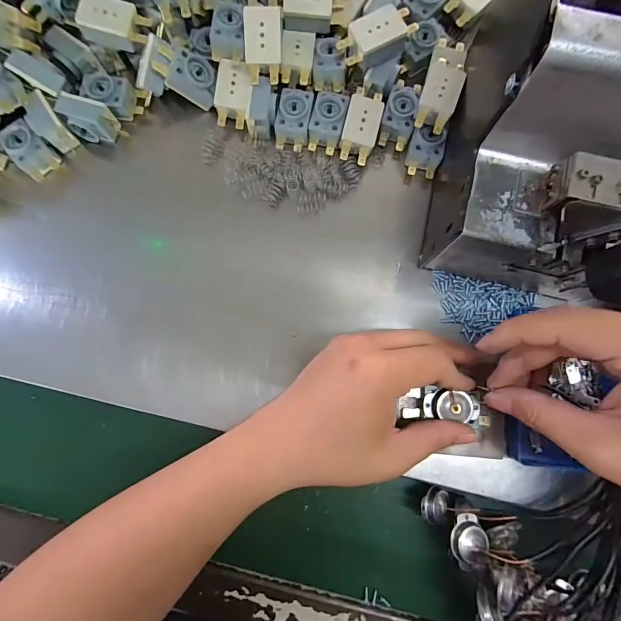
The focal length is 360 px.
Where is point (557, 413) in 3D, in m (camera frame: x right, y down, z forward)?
(0.128, 0.054, 0.181)

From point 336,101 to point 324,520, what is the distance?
0.332 metres

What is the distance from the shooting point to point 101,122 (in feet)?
0.934

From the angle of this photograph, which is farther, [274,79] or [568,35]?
[274,79]

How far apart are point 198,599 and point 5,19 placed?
45.0 centimetres

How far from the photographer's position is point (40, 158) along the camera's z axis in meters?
0.289

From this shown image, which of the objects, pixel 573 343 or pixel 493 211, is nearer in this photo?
pixel 573 343

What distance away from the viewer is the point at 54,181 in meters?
0.300

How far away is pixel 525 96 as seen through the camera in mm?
175

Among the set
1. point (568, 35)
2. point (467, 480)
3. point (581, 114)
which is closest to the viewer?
point (568, 35)

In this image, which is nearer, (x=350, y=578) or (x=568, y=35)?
(x=568, y=35)

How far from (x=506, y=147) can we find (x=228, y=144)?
0.209 m

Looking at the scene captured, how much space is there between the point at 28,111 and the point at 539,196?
14.60 inches

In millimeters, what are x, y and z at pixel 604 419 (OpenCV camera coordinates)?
(139, 51, 165)

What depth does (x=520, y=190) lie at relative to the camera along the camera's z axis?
20.9cm

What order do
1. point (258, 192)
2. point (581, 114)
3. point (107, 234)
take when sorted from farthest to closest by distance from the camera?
1. point (107, 234)
2. point (258, 192)
3. point (581, 114)

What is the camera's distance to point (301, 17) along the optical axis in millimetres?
288

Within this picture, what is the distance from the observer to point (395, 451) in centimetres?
20.9

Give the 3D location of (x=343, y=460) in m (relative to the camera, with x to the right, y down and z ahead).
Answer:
(0.019, 0.087, 0.202)

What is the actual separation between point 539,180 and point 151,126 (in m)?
0.309

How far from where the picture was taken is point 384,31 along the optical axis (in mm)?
265

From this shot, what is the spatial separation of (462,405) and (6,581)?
30.8 cm

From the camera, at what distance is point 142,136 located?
32.0 cm
